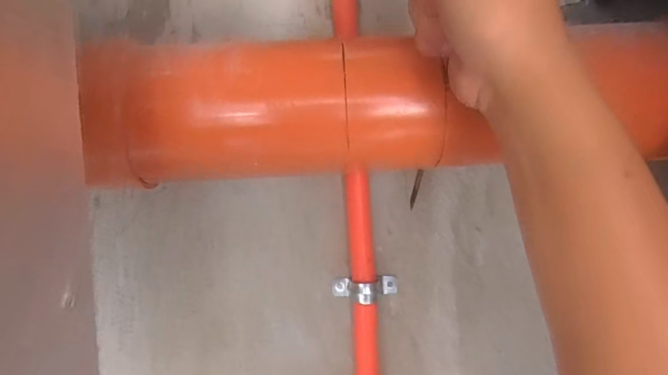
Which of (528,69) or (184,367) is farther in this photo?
(184,367)

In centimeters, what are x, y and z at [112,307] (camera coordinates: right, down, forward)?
(-24.8, 13.4, 50.9)

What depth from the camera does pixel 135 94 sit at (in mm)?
311

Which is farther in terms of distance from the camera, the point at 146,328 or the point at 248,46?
the point at 146,328

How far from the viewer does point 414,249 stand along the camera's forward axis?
0.492 metres

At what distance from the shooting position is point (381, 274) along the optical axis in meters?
0.490

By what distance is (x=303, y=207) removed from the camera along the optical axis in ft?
1.642

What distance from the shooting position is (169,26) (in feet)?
1.642

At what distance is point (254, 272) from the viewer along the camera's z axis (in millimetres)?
506

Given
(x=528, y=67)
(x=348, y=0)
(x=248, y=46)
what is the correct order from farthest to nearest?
(x=348, y=0), (x=248, y=46), (x=528, y=67)

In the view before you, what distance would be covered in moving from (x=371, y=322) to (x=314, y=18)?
1.079ft

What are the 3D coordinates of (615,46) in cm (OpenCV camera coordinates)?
(21.0, -10.5, 34.1)

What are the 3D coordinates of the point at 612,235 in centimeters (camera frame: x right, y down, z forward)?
(11.8, 2.0, 19.3)

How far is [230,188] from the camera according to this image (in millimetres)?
503

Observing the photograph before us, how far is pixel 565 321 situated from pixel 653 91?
0.220m

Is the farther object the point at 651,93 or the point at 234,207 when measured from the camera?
the point at 234,207

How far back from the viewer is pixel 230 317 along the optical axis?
0.507 m

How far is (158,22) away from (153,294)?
300 millimetres

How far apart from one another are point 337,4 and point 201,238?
29.0 cm

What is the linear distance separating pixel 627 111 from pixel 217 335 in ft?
1.467

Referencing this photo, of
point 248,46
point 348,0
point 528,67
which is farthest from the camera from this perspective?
point 348,0

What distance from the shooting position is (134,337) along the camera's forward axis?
1.681ft

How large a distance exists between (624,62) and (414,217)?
23.4cm
